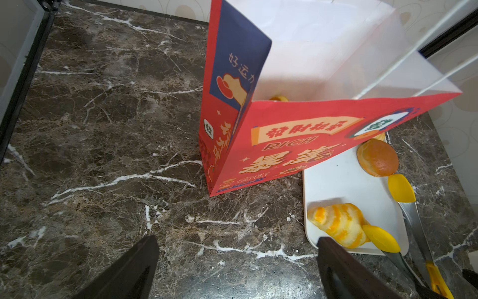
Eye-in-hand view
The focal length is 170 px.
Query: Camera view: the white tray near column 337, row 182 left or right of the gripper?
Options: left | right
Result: right
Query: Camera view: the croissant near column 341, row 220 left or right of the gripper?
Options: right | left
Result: right
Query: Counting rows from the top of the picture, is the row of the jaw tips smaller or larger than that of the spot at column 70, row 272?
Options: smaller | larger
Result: smaller
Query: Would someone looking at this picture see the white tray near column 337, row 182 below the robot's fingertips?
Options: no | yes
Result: no
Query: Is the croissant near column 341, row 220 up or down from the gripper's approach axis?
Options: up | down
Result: down
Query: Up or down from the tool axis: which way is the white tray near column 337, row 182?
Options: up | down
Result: down
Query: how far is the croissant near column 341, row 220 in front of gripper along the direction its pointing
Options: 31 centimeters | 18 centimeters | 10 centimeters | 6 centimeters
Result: 18 centimeters
